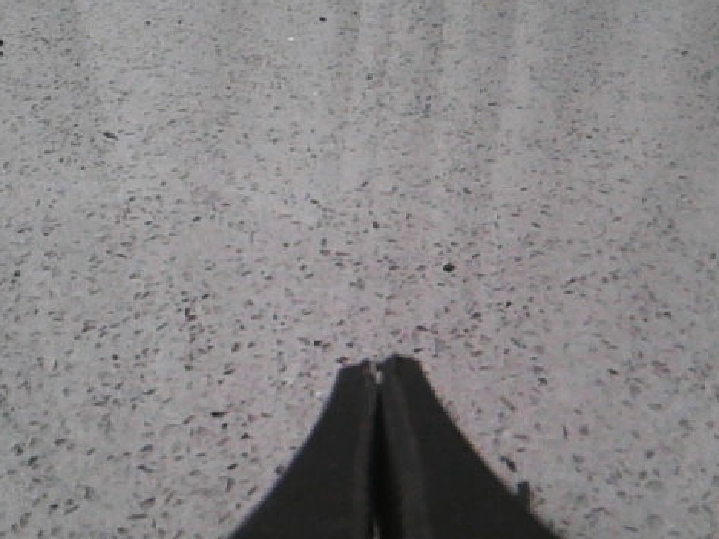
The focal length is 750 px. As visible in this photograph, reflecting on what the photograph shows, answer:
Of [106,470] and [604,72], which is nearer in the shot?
[106,470]

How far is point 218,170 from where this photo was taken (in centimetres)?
24.1

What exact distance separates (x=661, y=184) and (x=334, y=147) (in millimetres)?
107

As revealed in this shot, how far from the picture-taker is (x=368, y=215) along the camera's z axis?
0.735 feet

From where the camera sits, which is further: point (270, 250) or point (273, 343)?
point (270, 250)

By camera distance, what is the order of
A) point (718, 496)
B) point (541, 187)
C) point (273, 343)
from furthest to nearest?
point (541, 187) → point (273, 343) → point (718, 496)

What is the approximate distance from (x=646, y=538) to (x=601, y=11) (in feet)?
0.88

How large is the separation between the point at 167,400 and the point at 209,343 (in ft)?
0.06

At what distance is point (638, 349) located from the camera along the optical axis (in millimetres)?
184

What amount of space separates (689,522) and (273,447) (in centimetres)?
8.5

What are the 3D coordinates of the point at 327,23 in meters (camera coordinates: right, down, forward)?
(-0.015, -0.110, 0.331)

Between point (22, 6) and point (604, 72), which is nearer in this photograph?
point (604, 72)

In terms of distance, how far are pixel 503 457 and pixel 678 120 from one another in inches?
6.51

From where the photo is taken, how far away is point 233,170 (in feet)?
0.79

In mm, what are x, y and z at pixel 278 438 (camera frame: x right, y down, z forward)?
(-17, 36, 165)

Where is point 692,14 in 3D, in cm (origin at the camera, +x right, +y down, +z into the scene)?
(15.6, -11.9, 34.2)

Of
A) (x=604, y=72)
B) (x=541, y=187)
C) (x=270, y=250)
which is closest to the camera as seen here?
(x=270, y=250)

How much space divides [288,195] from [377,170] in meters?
0.03

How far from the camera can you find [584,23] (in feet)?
1.09

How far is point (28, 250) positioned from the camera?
21.1cm

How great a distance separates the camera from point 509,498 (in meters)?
0.08

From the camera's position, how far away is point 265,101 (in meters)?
0.28

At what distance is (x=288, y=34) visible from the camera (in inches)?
12.60
